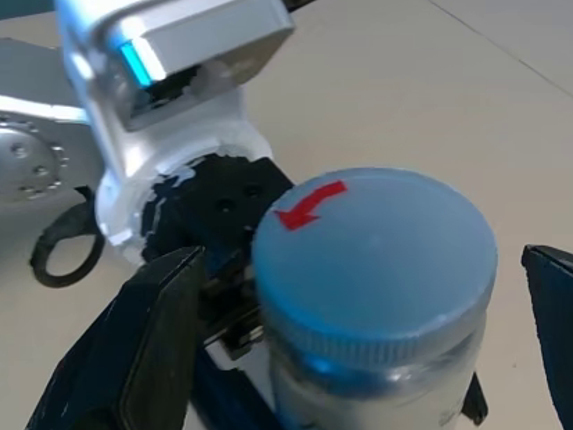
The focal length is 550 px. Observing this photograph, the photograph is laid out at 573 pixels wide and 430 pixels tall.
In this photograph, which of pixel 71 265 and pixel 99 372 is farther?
pixel 71 265

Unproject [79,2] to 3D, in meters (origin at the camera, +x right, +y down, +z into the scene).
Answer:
(-0.047, -0.048, 0.129)

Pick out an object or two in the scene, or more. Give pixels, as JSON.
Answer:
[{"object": "ribbed grey cap", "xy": [372, 248]}]

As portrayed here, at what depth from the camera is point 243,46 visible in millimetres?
143

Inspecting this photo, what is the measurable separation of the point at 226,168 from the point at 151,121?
0.089ft

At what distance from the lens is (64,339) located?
346 mm

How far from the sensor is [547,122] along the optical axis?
0.50m

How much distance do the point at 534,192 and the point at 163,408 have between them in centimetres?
41.3

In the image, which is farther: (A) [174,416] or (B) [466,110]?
(B) [466,110]

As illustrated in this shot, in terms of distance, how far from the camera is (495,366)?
32.4 cm

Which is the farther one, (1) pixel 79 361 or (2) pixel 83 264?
(2) pixel 83 264

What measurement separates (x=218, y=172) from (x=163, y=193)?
1.9 cm

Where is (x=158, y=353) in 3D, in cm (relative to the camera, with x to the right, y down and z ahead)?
(-2.1, 2.3, 9.2)

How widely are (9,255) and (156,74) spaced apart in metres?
0.32

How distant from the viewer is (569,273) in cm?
10.0

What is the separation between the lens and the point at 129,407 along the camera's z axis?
79 millimetres

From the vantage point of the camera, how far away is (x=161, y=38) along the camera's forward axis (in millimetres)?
133

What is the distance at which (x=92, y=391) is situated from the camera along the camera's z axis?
0.08 m
